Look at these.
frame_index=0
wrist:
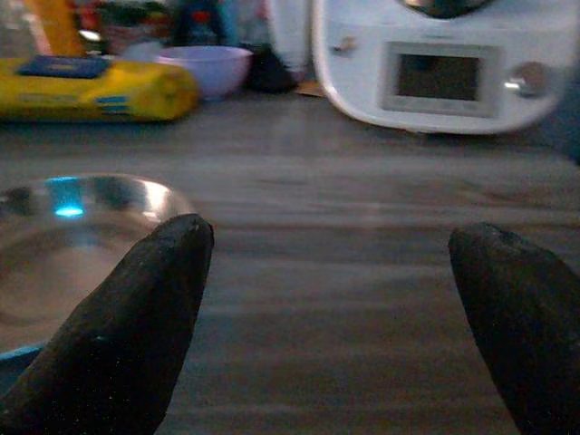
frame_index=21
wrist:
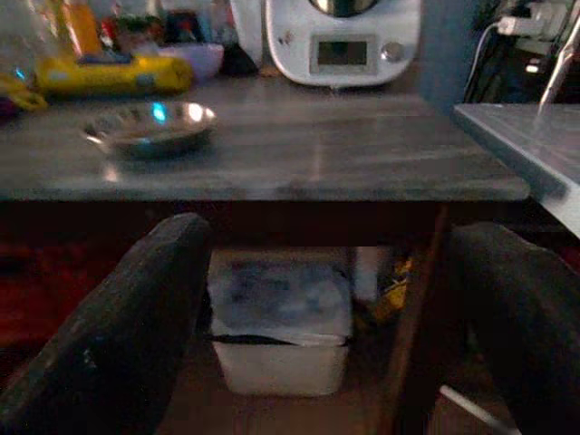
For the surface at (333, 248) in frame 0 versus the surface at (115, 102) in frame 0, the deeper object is the surface at (115, 102) in frame 0.
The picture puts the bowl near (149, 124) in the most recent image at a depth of 18.8 in.
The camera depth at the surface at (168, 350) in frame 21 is 2.8 in.
